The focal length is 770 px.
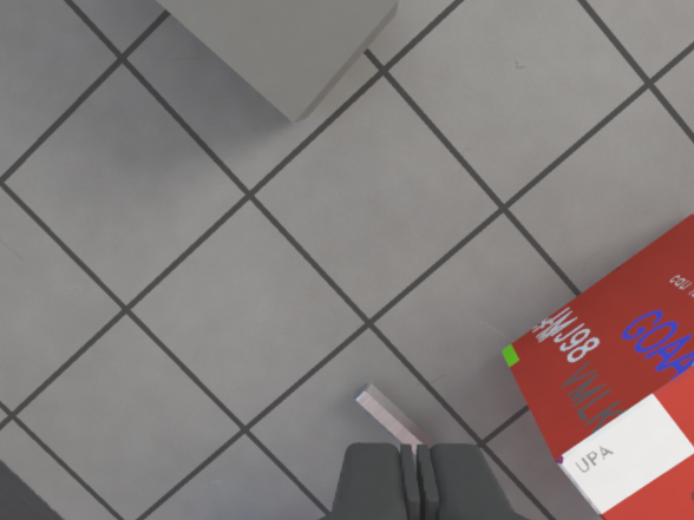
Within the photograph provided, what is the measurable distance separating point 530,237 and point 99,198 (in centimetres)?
13.1

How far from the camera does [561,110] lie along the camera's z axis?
224 mm

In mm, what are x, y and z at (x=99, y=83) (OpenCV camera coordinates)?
(-73, -52, 227)

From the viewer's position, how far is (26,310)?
24.3 cm

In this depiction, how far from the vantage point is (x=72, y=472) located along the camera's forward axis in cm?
25.4

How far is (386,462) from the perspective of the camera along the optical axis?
123 millimetres

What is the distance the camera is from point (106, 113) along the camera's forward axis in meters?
0.23

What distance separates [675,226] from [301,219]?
11.1 cm

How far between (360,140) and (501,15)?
53 millimetres

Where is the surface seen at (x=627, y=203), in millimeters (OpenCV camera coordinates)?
(83, -17, 229)

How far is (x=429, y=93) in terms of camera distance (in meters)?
0.22

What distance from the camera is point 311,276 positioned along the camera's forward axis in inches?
9.34

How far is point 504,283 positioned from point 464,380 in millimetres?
33

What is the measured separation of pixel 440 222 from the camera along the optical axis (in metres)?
0.23
